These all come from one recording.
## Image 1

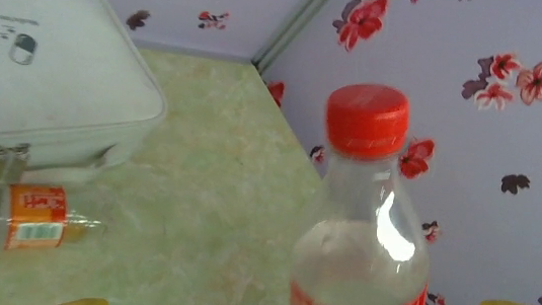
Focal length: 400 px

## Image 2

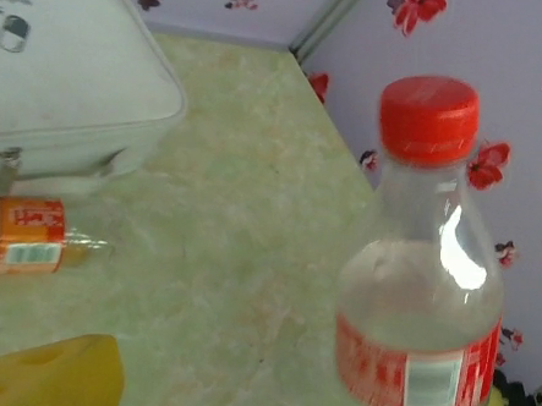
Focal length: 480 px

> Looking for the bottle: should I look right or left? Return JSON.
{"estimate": "right"}
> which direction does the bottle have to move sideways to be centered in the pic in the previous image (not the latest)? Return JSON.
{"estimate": "left"}
